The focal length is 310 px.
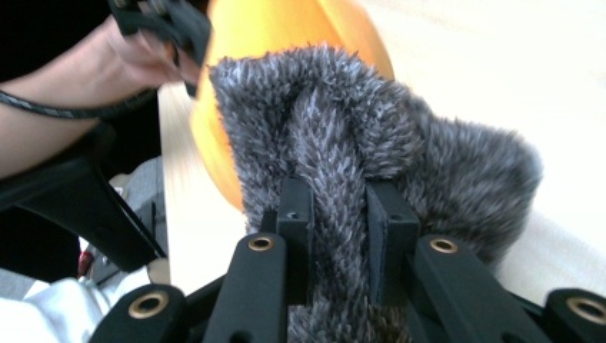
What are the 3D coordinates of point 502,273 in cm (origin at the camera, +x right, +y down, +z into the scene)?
(9.6, 4.9, 14.8)

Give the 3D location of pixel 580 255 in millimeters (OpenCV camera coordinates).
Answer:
(127, 38, 140)

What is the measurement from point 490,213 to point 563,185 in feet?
0.34

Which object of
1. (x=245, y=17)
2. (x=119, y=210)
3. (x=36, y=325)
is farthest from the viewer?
(x=119, y=210)

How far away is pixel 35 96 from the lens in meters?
0.32

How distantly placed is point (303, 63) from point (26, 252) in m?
1.26

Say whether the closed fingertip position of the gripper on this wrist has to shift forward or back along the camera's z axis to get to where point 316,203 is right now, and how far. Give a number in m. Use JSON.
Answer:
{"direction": "back", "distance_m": 0.026}

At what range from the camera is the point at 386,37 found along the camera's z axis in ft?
1.08

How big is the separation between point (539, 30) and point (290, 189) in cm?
27.4

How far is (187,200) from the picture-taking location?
0.929 feet

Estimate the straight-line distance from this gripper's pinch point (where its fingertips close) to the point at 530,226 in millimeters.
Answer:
117

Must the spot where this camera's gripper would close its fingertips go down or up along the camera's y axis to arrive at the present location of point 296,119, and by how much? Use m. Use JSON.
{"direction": "up", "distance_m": 0.023}

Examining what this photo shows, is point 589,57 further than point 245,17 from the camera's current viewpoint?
Yes

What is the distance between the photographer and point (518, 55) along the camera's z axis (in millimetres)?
237

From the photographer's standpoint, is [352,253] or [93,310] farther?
[93,310]

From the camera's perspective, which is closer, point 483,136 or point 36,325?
point 483,136

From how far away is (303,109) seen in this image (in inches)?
3.45

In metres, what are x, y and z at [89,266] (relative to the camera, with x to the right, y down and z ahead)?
(-0.943, 0.418, 1.362)

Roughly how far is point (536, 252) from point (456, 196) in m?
0.09

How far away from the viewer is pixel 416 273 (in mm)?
69

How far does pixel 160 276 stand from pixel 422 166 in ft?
1.12

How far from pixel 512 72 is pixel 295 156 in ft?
0.72

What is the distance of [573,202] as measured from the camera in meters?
0.16

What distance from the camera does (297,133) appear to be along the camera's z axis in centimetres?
8.9

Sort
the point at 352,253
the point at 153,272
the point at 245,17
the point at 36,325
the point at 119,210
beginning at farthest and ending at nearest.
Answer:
the point at 119,210 → the point at 153,272 → the point at 36,325 → the point at 245,17 → the point at 352,253

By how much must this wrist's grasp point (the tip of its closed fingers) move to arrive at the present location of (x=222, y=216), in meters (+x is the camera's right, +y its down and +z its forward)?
(-0.074, 0.028, 0.140)

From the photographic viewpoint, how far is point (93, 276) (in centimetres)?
132.0
